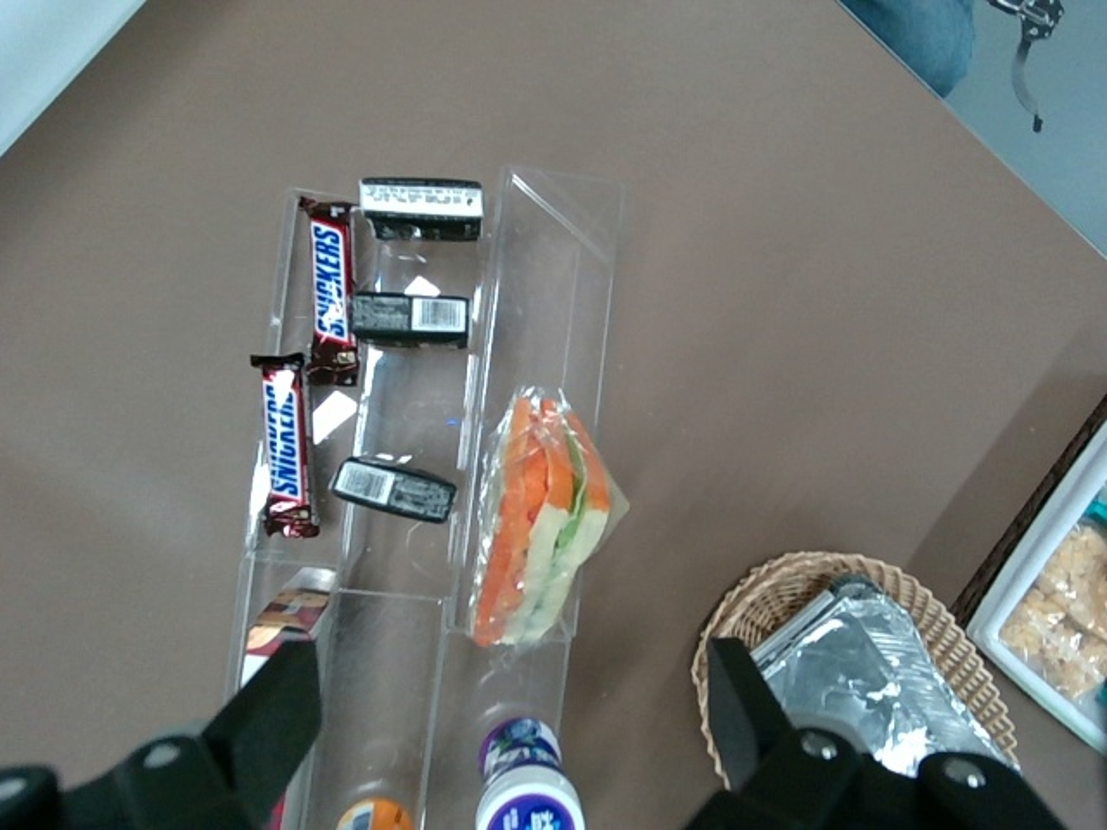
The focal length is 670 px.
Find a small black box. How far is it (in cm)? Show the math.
Pixel: (395, 490)
Opposite edges: (336, 474), (452, 503)
Size in pixels = √((452 - 336)² + (503 - 474)²) = 120 px
Real size ≈ 7.2 cm
Distance = focal length · real size / size in pixels = 670 · 7.2 / 120 = 40.2 cm
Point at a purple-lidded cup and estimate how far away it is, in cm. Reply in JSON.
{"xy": [519, 761], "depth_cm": 35.2}
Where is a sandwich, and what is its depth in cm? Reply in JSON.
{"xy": [545, 519], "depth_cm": 31.2}
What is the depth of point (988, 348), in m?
0.607
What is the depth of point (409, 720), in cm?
53.8
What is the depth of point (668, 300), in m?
0.570
